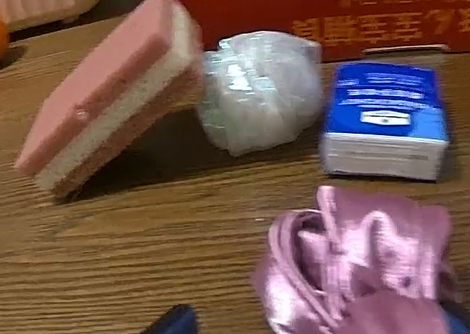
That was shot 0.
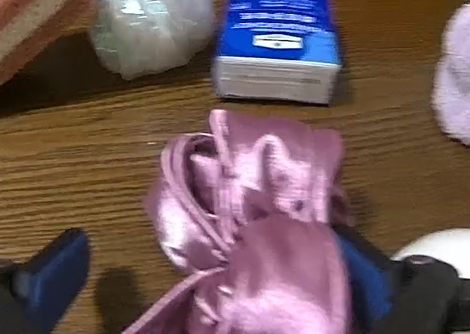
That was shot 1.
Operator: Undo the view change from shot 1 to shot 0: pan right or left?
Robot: Right.
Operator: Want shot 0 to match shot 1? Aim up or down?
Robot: Down.
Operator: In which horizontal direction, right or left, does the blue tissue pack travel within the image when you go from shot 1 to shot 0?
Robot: Right.
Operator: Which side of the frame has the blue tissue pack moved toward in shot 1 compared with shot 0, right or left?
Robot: Left.
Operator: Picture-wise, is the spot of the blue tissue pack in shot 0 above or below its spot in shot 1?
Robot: Below.
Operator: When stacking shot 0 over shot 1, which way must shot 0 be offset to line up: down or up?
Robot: Up.
